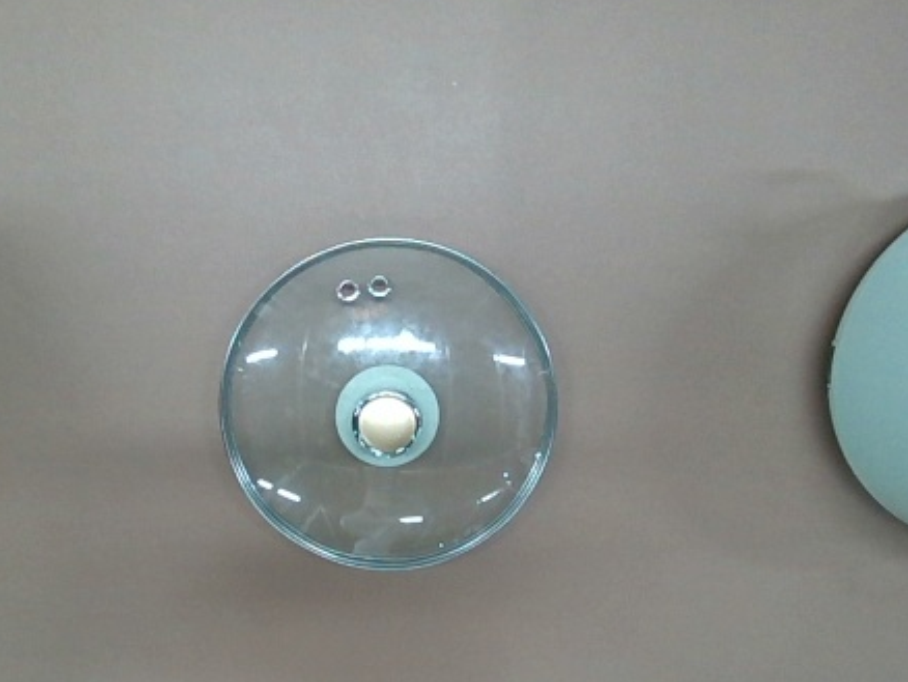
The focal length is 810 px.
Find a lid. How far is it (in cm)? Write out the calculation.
Pixel: (388, 390)
Endpoints: (222, 404), (556, 404)
Size in the image = 556 - 222 = 334 px
Actual size ≈ 23.6 cm
Depth = focal length * actual size / size in the image = 810 * 23.6 / 334 = 57.2 cm
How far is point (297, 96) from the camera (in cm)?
53.0
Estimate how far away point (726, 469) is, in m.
0.579
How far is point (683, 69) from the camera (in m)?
0.522
